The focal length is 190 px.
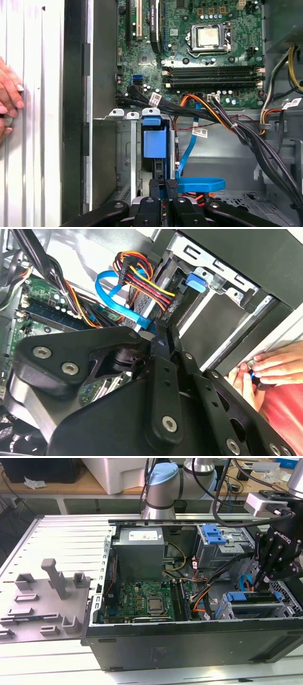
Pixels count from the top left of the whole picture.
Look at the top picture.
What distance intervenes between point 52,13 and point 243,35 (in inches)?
14.54

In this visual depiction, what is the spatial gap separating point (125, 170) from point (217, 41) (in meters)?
0.27

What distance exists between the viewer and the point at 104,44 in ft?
0.82

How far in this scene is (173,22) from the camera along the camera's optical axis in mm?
327

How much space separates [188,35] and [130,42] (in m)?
0.10

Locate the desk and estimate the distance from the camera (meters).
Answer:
[33,142], 0.371 meters

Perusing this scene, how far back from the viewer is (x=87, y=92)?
0.591 ft

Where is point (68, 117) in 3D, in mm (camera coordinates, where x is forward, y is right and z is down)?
(174, -76, 1)

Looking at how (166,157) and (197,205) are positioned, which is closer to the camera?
(197,205)

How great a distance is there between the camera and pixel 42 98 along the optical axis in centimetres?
37.3

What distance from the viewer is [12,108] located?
1.192 ft

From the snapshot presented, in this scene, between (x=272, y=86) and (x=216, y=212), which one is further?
(x=272, y=86)

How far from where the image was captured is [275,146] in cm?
24.7

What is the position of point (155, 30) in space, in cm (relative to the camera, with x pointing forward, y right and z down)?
(25.9, 0.7, -11.9)

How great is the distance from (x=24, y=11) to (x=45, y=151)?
0.959 feet

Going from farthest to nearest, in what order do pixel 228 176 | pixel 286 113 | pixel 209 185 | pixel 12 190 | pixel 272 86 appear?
pixel 12 190, pixel 228 176, pixel 272 86, pixel 286 113, pixel 209 185

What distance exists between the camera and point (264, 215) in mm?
245

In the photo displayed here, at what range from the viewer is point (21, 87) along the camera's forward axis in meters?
0.37
